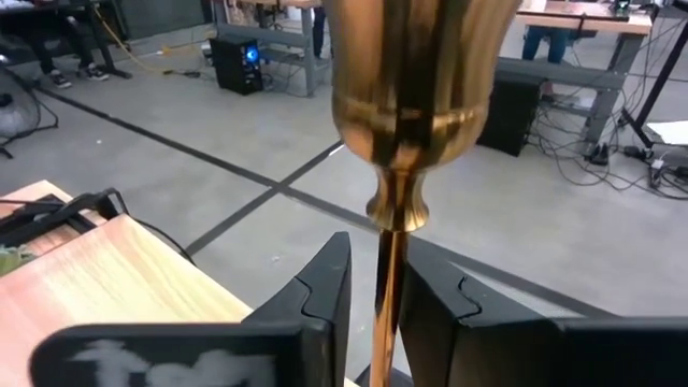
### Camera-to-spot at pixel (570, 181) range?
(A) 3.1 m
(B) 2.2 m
B

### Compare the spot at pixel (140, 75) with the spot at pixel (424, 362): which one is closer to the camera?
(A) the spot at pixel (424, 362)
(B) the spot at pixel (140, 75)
A

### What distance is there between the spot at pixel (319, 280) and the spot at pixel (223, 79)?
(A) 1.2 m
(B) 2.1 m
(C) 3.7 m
C

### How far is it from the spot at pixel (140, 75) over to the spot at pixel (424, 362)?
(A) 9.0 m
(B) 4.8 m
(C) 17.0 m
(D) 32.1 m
B

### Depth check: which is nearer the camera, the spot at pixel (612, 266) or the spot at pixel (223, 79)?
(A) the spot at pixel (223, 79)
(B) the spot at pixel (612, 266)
B

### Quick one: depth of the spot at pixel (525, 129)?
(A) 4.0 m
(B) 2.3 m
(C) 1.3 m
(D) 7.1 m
B

